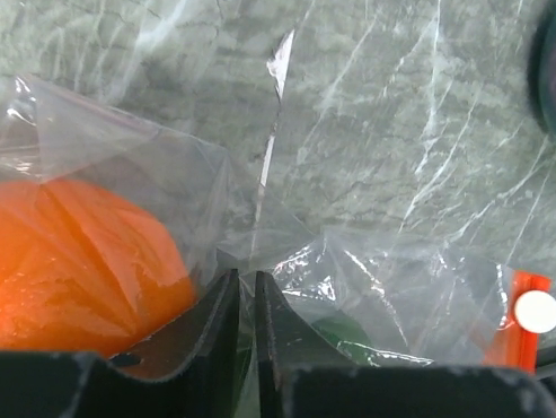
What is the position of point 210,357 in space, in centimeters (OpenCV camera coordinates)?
(-1.3, 2.9, 8.6)

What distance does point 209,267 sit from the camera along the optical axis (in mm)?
178

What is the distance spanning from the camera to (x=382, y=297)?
238 mm

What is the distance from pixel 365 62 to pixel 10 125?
0.143m

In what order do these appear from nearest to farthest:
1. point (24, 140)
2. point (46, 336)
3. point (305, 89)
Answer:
point (46, 336) < point (24, 140) < point (305, 89)

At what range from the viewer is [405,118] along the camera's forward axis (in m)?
0.219

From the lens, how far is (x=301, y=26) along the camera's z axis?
0.585 feet

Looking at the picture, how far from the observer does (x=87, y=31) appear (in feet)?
0.456

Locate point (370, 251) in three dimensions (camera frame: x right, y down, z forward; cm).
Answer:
(4.7, 2.2, 22.5)

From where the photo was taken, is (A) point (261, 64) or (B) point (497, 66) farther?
(B) point (497, 66)

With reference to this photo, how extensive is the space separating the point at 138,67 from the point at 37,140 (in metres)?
0.041

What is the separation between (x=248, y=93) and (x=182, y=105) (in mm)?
27

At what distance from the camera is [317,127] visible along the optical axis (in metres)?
0.192

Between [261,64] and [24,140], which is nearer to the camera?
[24,140]

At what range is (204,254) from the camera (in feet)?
0.577

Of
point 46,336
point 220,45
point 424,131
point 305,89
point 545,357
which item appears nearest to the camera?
point 46,336

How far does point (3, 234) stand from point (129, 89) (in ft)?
0.215

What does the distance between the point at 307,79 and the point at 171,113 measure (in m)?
0.060

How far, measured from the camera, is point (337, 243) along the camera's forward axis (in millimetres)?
213

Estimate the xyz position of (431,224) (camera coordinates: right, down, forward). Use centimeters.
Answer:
(8.4, 0.9, 24.6)

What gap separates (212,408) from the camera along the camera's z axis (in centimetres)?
9.5

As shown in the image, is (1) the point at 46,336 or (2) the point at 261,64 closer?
(1) the point at 46,336
